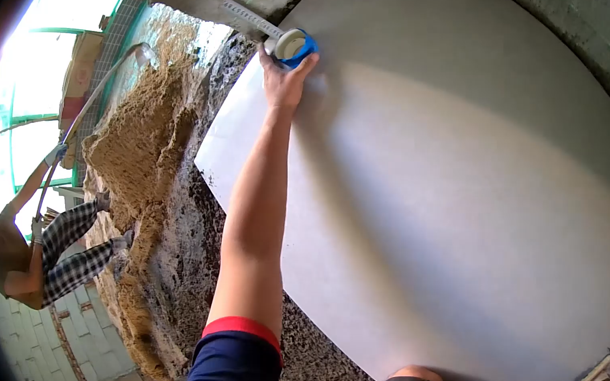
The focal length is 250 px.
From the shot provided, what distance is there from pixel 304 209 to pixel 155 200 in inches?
33.89

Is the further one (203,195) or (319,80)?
(203,195)

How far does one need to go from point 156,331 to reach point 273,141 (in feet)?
5.85

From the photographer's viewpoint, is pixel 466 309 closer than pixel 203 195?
Yes

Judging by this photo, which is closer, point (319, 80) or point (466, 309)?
point (466, 309)

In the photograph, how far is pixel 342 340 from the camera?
44.1 cm

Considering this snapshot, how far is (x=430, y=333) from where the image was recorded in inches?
13.24

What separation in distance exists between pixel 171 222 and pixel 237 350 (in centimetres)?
92.2

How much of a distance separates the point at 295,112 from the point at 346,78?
0.394 ft

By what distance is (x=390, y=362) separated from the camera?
0.38m

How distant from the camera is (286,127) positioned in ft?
1.33

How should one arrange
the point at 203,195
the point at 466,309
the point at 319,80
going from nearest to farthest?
the point at 466,309, the point at 319,80, the point at 203,195

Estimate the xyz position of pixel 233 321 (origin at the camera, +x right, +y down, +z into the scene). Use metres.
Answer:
(-0.078, 0.128, 0.217)

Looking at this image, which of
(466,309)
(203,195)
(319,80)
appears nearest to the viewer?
(466,309)

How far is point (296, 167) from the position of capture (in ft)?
1.52

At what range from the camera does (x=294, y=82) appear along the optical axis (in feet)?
1.32

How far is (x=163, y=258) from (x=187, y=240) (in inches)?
12.29

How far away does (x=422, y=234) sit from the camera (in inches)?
13.32

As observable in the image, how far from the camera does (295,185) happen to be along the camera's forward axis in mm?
465

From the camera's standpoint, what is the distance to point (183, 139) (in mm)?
856

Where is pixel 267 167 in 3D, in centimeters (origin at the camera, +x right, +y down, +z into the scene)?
(-5.4, -3.3, 35.1)

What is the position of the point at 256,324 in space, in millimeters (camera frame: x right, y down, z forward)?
(-54, 132, 221)

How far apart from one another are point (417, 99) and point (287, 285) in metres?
0.44
